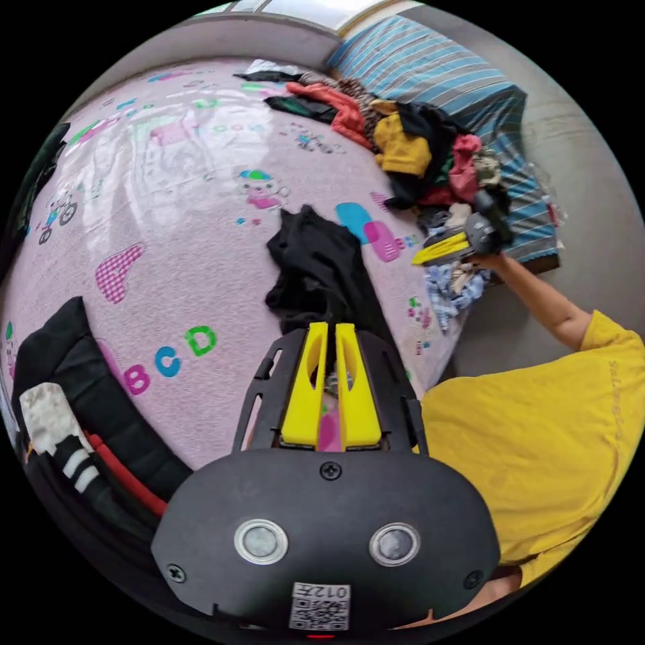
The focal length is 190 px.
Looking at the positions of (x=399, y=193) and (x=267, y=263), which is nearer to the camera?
(x=267, y=263)

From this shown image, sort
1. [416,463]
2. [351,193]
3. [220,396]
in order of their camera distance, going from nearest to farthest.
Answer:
1. [416,463]
2. [220,396]
3. [351,193]

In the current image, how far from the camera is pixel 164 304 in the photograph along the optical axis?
0.820 feet

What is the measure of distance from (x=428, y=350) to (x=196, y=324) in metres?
0.684

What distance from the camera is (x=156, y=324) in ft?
0.787

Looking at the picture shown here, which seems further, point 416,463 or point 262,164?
point 262,164

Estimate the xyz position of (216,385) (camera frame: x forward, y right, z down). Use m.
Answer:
(0.281, -0.186, 0.097)

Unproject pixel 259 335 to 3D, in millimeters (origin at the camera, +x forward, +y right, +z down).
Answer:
(334, -120, 13)

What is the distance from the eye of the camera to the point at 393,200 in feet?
1.966

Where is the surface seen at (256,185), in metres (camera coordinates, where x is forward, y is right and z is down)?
(0.358, -0.163, -0.342)

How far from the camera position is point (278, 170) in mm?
392

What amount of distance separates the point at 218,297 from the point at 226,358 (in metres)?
0.108

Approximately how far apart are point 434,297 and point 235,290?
2.293 feet

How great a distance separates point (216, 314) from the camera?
297mm

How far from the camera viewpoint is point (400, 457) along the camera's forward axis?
49mm

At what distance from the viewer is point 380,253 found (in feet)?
1.789

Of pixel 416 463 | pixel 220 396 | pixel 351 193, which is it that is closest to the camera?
pixel 416 463

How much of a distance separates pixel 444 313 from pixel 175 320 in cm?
85.6

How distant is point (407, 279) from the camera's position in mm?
602

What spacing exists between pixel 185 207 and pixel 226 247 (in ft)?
0.450

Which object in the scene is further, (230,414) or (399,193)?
(399,193)

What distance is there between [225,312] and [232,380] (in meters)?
0.121

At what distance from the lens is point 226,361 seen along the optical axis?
29.7 centimetres
